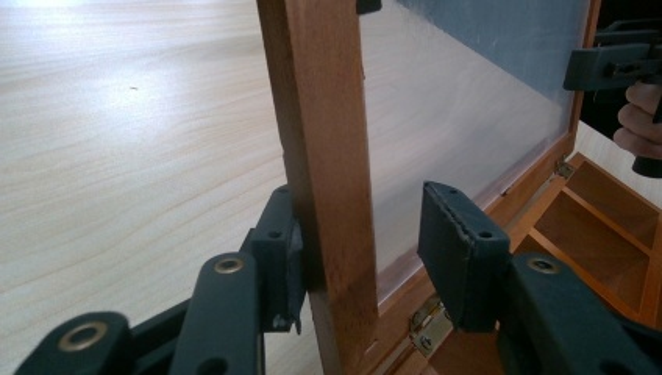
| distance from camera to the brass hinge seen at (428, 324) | 11.3cm |
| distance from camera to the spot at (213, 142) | 21.6cm |
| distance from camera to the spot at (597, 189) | 23.2cm |
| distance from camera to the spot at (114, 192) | 17.2cm |
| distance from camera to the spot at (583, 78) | 19.8cm |
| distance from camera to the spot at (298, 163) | 7.2cm |
